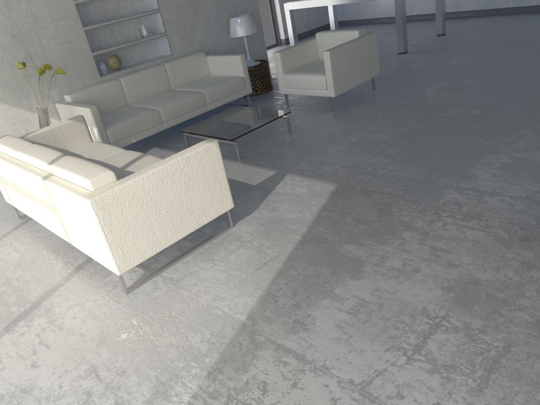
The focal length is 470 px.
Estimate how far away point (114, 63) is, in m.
5.066
